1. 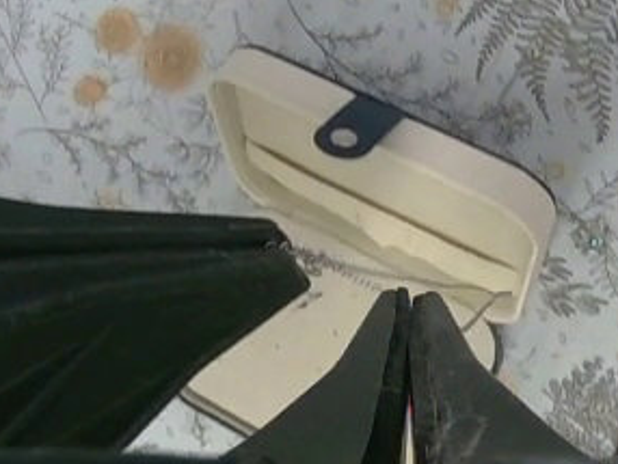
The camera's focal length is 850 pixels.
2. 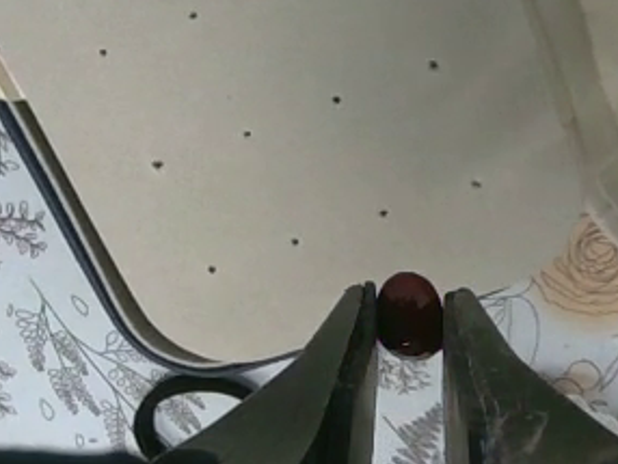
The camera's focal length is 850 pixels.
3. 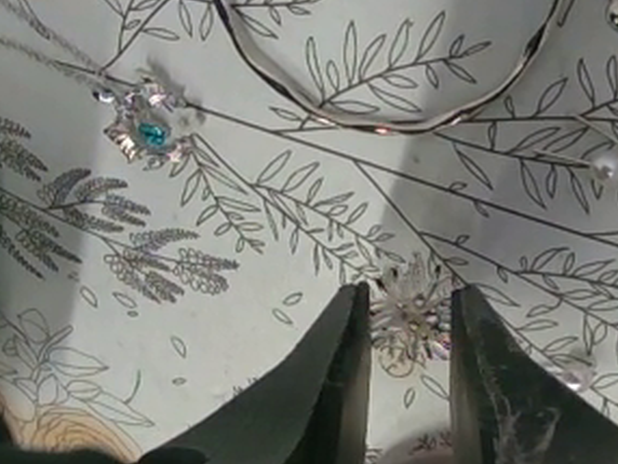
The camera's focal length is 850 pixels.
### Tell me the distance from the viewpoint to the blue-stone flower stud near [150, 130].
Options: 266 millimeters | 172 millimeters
172 millimeters

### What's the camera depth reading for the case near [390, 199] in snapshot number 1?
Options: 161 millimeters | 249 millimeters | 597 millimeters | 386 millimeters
386 millimeters

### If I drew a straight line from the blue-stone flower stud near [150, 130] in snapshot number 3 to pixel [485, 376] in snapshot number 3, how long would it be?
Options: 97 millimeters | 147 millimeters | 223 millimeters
97 millimeters

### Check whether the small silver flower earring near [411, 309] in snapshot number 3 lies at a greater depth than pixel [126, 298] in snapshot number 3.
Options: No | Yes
No

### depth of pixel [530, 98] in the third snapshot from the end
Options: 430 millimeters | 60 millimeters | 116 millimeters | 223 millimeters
430 millimeters

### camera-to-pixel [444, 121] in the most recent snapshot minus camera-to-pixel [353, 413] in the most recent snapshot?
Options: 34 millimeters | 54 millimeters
54 millimeters

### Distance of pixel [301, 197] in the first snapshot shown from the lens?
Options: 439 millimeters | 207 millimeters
439 millimeters

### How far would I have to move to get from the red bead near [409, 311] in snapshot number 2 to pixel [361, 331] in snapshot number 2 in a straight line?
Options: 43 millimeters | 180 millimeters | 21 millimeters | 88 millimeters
21 millimeters

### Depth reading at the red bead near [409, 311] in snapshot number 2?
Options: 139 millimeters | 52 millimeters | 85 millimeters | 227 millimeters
139 millimeters

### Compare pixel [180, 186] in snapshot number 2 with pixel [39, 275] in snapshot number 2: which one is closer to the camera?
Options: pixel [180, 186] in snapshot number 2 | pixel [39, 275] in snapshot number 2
pixel [180, 186] in snapshot number 2

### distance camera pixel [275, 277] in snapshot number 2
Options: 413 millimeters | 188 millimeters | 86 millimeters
188 millimeters

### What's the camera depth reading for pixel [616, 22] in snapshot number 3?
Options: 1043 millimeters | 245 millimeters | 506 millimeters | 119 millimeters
119 millimeters

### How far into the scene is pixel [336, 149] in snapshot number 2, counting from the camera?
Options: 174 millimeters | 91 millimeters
174 millimeters

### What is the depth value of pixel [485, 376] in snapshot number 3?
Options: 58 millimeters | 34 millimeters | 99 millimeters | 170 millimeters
99 millimeters

